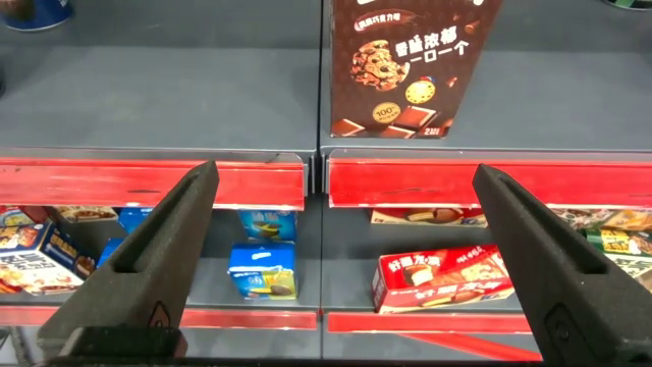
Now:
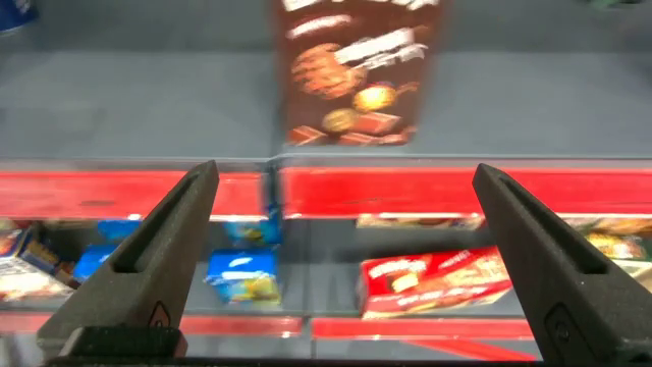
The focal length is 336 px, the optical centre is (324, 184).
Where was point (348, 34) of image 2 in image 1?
[403, 30]
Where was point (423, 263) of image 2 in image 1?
[437, 259]
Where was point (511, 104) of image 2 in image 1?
[540, 101]
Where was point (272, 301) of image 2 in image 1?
[288, 295]
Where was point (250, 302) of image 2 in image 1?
[266, 296]
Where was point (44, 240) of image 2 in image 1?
[62, 234]
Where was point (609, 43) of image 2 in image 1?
[628, 44]
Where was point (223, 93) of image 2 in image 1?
[262, 87]
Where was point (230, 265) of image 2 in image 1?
[252, 258]
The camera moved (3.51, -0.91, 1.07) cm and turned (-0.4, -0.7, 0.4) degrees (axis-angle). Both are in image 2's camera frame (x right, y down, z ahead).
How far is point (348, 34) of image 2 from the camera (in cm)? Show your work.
In image 1: (403, 30)
Lens distortion: small
Corrected for the turn = (403, 30) rotated by (0.4, 0.7, -0.4) degrees = (407, 26)
Shift in x = 407 − 348 = 59 px
Pixels from centre = 407 − 324 = 83 px
Depth = (focal length × move right − pixels from centre × move ahead) ÷ shift = (336 × 3.51 − 83 × 1.07) ÷ 59 = (1179.36 − 88.81) ÷ 59 = 1090.55 ÷ 59 = 18.5 cm
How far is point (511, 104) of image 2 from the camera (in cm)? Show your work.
In image 1: (540, 101)
Lens distortion: small
Corrected for the turn = (540, 101) rotated by (0.4, 0.7, -0.4) degrees = (546, 96)
Shift in x = 546 − 511 = 35 px
Pixels from centre = 546 − 324 = 222 px
Depth = (focal length × move right − pixels from centre × move ahead) ÷ shift = (336 × 3.51 − 222 × 1.07) ÷ 35 = (1179.36 − 237.54) ÷ 35 = 941.82 ÷ 35 = 26.9 cm
